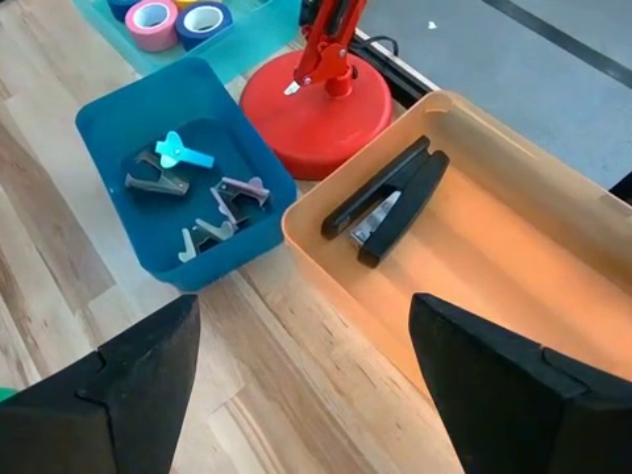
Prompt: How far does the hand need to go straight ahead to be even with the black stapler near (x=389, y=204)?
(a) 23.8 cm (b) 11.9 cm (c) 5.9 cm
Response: a

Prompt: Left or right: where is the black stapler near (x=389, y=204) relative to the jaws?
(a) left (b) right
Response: b

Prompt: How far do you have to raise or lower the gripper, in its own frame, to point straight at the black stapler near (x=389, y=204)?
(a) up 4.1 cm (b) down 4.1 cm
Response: b

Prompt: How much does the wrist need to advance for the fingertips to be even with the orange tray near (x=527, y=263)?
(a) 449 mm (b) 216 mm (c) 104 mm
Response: b

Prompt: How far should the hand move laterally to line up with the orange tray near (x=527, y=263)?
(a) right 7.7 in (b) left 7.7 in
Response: a

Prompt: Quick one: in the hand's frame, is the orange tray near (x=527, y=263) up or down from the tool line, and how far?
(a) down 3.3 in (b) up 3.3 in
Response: a

